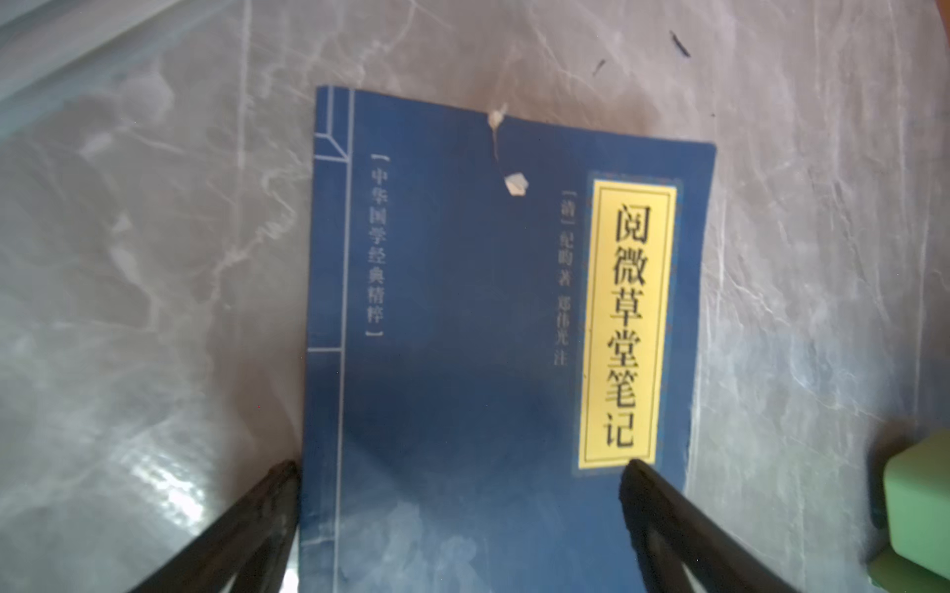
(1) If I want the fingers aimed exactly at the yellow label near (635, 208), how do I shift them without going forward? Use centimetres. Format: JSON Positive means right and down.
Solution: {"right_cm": 6.0, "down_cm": -6.0}
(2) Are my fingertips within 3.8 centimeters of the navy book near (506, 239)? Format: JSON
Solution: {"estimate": false}
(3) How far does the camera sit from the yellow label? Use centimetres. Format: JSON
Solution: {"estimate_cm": 11.4}
